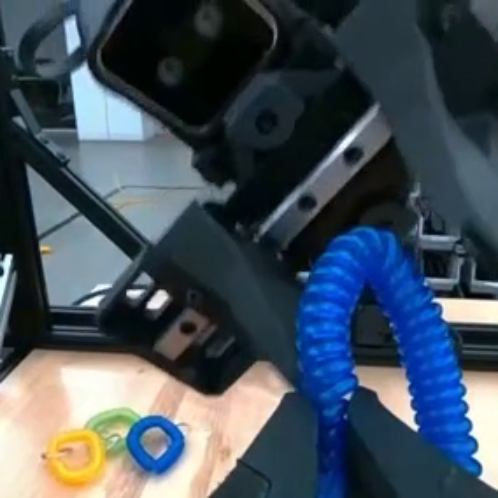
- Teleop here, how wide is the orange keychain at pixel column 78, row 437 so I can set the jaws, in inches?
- About 1.6 inches.
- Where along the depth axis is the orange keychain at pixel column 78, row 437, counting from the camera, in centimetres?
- About 44.9 centimetres.
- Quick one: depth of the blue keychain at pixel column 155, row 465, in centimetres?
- About 42.6 centimetres.
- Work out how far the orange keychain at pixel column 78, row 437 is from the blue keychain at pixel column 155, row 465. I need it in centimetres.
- About 7.2 centimetres.
